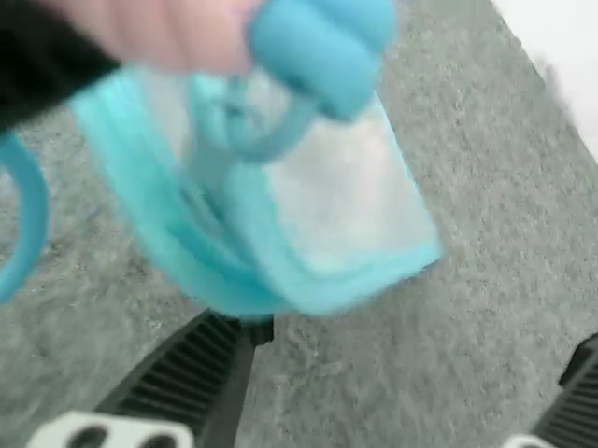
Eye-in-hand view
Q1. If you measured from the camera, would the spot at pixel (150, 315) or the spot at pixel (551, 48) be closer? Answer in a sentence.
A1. The nearer one is the spot at pixel (150, 315).

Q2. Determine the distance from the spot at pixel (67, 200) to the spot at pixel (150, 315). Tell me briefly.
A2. Roughly 2.9 inches in a straight line.

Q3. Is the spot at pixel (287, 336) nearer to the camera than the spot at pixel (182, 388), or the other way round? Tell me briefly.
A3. The spot at pixel (182, 388), it seems.

